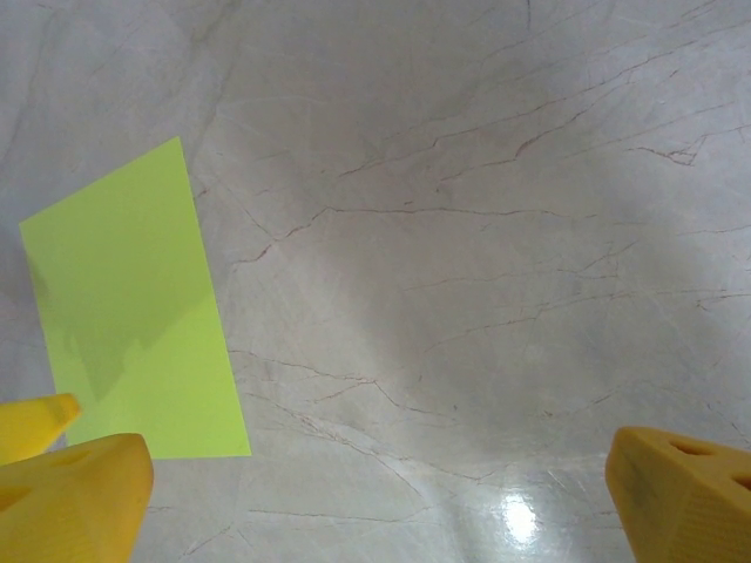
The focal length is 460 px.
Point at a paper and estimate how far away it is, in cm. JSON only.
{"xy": [136, 346], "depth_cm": 30.2}
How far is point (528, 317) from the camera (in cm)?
18.5
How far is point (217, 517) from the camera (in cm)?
28.1
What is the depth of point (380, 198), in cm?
21.1
